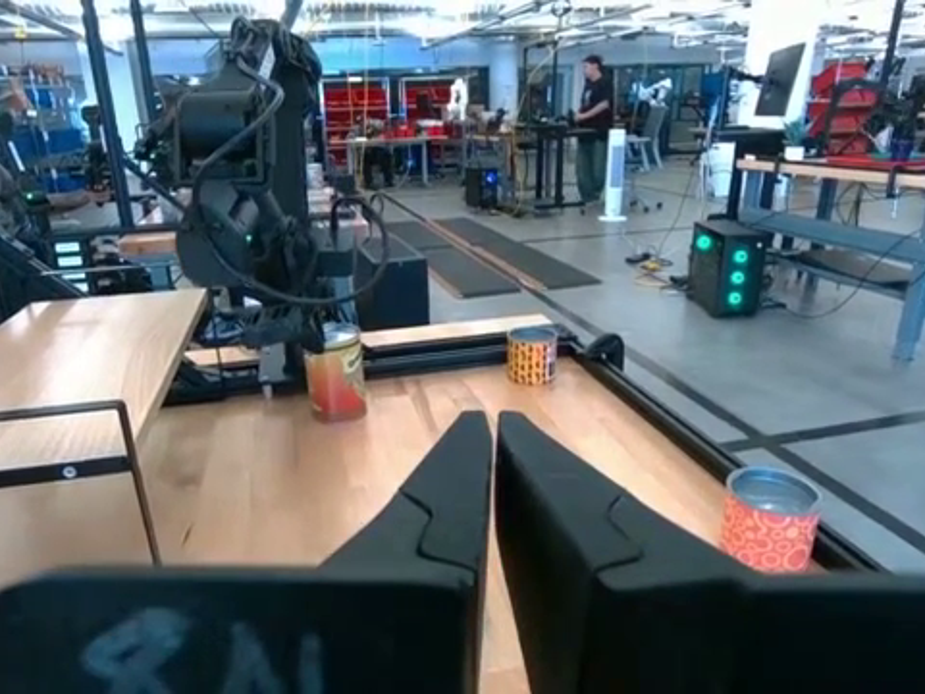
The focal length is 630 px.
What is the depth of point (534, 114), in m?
5.210
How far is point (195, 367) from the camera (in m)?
0.831
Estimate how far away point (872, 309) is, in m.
3.732
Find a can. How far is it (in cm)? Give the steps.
Location: (332, 367)
Opposite edges: (330, 322), (338, 418)
Span in pixels = √((338 - 330)² + (418 - 322)²) = 96 px
Real span ≈ 11.2 cm
Distance from the camera = focal length · real span / span in pixels = 630 · 11.2 / 96 = 73.5 cm
